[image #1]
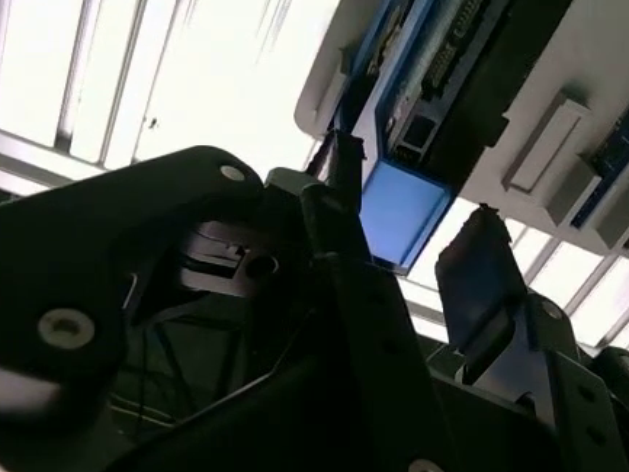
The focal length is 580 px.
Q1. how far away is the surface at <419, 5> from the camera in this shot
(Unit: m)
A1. 0.170

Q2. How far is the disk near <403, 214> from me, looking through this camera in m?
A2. 0.152

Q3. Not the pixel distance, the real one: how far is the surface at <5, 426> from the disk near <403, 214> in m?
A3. 0.107

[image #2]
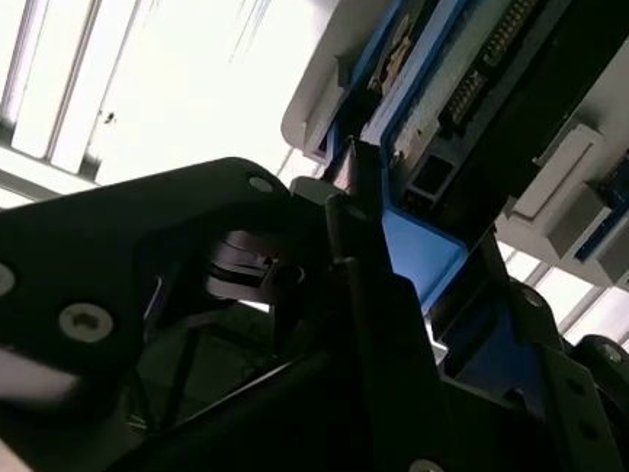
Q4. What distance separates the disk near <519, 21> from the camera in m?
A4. 0.105

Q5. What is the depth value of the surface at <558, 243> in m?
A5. 0.279

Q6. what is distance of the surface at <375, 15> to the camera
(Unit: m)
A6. 0.243

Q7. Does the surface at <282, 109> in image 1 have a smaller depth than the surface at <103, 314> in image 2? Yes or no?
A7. no

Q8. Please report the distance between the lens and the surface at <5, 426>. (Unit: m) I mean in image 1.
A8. 0.064

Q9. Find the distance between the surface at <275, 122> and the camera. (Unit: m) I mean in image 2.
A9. 0.279

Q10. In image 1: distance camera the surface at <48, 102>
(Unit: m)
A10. 0.312

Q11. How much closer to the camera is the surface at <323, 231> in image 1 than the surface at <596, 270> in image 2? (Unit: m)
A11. 0.192

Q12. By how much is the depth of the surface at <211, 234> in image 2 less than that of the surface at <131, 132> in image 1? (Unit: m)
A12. 0.222

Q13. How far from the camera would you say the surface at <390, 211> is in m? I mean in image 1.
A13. 0.151

